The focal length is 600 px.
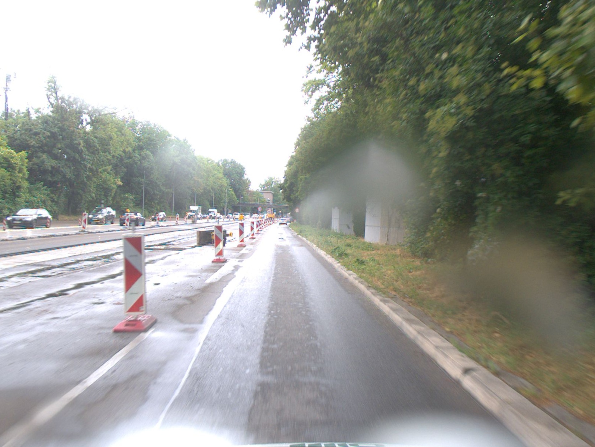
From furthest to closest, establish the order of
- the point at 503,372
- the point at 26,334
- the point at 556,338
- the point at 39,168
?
the point at 39,168, the point at 26,334, the point at 556,338, the point at 503,372

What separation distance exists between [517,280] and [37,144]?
196 feet

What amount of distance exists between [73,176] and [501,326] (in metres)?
61.7

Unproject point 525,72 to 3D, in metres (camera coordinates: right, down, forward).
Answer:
(1.93, -1.22, 5.04)

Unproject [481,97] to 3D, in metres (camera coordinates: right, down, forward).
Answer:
(2.38, -1.56, 7.74)

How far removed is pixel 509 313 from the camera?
772 cm

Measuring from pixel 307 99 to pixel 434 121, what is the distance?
29632mm

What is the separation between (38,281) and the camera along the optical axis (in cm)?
1363

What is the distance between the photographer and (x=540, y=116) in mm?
7935

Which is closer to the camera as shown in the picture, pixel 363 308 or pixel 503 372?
pixel 503 372

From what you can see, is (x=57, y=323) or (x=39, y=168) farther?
(x=39, y=168)

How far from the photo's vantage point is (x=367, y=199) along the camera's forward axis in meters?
39.5

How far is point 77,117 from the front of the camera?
215 ft

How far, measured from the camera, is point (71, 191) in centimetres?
6894

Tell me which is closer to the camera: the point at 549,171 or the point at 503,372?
the point at 503,372

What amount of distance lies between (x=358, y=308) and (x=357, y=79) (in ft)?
14.5

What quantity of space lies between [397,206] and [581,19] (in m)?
9.07

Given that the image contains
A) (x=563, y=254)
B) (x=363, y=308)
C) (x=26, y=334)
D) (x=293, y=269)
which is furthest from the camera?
(x=293, y=269)

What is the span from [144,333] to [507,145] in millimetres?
5490

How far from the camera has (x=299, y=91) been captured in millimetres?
36496

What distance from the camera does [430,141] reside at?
8768mm

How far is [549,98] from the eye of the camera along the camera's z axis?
292 inches

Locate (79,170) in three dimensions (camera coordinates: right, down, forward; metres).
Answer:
(-23.18, -5.34, 64.13)
